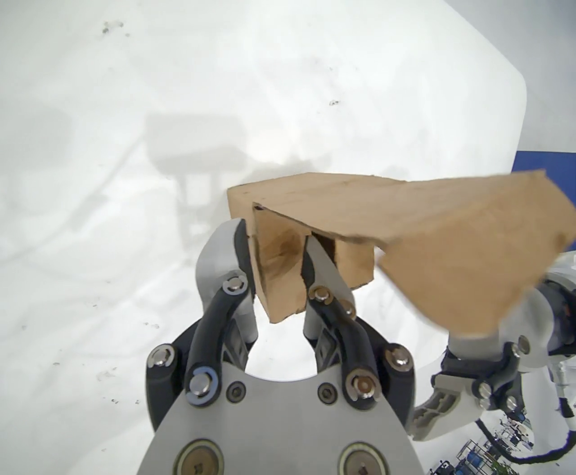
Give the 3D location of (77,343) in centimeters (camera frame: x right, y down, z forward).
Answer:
(-16.8, 8.3, 16.7)

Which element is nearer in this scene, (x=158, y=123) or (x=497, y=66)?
(x=158, y=123)

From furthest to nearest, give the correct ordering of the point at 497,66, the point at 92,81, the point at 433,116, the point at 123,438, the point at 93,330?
the point at 497,66, the point at 433,116, the point at 123,438, the point at 93,330, the point at 92,81

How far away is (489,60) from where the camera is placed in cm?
27.0

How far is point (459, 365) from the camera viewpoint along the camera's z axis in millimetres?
131

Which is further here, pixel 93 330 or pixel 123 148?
pixel 93 330

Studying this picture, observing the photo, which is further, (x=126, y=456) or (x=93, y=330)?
(x=126, y=456)

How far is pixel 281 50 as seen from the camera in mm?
166

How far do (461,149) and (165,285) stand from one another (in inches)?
16.43

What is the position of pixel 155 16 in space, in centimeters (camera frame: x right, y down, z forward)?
(-8.2, -14.8, 12.7)

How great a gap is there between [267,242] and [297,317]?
0.159 meters

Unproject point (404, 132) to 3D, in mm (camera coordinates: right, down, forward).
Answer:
(144, -128, 244)

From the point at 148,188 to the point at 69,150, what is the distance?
5.2 cm

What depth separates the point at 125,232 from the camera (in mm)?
160

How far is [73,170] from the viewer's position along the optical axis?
13.5cm

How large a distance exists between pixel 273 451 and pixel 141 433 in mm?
278

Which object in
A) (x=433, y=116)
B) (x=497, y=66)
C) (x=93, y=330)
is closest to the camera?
(x=93, y=330)

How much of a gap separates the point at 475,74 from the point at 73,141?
1.493ft

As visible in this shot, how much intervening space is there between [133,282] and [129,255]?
0.91 inches

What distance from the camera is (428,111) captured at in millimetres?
249

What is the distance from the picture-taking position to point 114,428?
0.667 ft

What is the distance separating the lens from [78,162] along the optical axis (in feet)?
0.445

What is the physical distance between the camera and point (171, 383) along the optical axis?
2.42 inches
